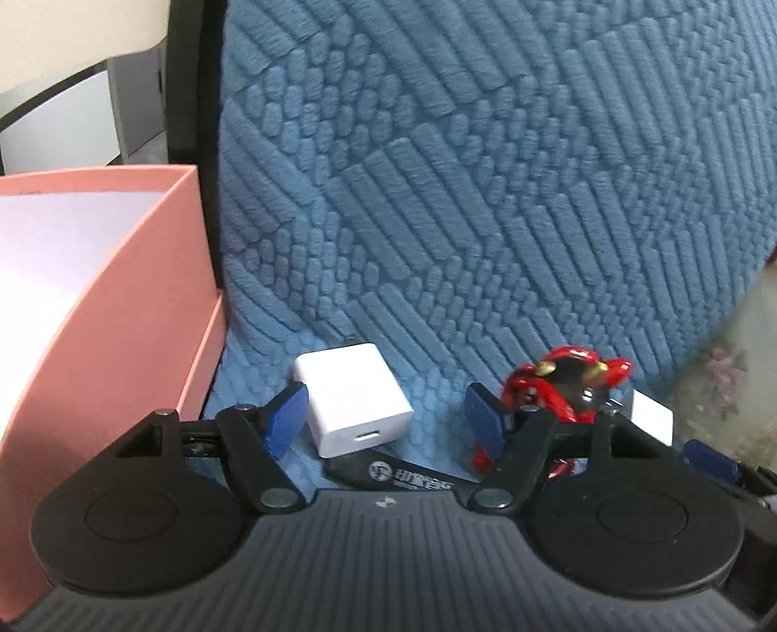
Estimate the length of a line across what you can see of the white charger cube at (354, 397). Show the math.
Real size: about 5.7 cm
Endpoints: (340, 347), (369, 447)
Size in pixels = sqrt((369 - 340)^2 + (447 - 347)^2) = 104 px
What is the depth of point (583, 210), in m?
0.157
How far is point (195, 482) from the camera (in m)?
0.059
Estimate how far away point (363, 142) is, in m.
0.146
